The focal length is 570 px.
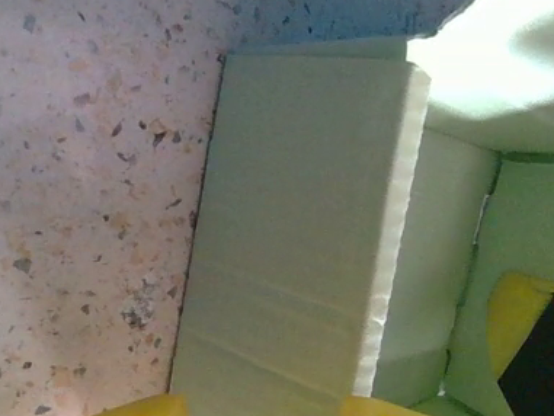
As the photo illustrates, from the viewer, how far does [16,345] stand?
0.292 feet

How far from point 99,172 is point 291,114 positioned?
0.116 ft

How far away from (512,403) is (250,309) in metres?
0.12

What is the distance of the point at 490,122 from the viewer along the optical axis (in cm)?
16.5

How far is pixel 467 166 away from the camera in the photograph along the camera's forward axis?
0.660 feet

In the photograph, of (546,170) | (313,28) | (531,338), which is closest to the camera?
(313,28)

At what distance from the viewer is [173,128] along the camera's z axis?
0.344 ft

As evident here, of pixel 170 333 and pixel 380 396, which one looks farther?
pixel 380 396

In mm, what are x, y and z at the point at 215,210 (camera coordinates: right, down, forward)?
(-12, 0, 112)

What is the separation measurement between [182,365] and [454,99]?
0.09m

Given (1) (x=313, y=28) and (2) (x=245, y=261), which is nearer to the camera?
(2) (x=245, y=261)

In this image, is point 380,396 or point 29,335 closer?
point 29,335

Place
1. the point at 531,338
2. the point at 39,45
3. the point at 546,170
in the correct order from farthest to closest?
the point at 546,170, the point at 531,338, the point at 39,45

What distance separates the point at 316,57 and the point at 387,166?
0.079ft

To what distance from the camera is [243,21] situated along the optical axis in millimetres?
113

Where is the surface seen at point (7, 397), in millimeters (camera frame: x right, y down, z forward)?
(-44, 31, 90)

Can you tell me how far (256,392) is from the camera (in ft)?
0.35

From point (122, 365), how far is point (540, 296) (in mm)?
138

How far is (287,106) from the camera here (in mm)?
104

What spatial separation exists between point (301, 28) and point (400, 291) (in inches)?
3.78

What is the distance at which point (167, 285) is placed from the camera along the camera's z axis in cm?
11.1

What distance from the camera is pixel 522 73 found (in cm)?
11.8

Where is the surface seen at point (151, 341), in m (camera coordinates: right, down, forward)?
(-0.025, 0.026, 0.111)
